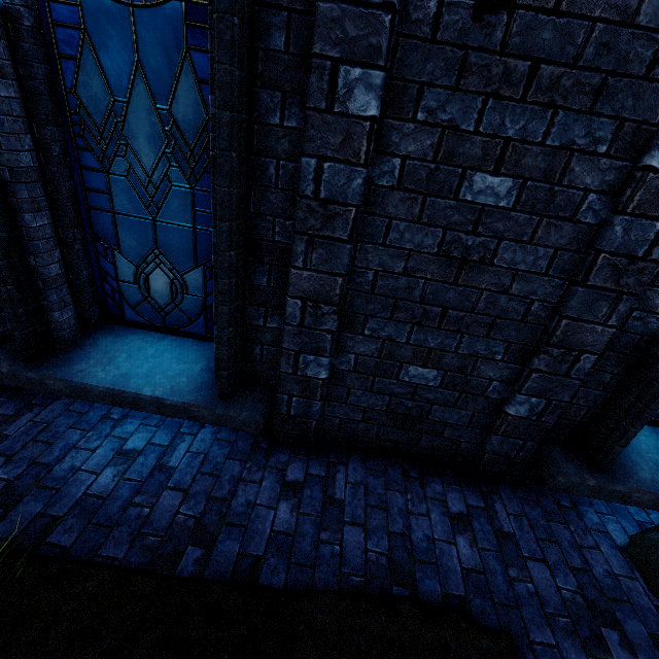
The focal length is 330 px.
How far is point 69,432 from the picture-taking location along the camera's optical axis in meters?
3.03

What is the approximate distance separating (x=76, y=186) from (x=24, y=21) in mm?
1028

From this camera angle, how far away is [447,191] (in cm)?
213

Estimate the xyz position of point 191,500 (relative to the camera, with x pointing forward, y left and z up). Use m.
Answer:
(2.67, 1.12, -1.39)

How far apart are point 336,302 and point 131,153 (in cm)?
199

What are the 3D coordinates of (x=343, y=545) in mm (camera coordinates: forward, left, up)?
(2559, -108, -1675)

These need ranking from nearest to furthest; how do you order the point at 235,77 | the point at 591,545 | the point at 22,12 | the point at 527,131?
the point at 235,77 < the point at 527,131 < the point at 22,12 < the point at 591,545

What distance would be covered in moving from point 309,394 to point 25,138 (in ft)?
9.29

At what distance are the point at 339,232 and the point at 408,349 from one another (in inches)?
44.1

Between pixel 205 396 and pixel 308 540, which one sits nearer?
pixel 308 540

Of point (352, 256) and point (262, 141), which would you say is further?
point (352, 256)

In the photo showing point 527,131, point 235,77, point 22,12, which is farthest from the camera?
point 22,12

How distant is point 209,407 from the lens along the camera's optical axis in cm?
276

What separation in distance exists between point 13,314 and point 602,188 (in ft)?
14.2

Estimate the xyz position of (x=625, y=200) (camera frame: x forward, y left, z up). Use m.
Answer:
(2.01, -1.81, 0.79)

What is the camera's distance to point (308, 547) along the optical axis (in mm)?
2506

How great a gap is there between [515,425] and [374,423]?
1238 millimetres

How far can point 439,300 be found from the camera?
98.0 inches

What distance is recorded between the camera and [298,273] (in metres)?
2.43

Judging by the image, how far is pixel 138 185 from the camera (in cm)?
270

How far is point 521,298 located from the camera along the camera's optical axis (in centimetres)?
242

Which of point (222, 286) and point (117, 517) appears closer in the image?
point (222, 286)

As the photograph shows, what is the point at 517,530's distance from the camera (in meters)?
2.89
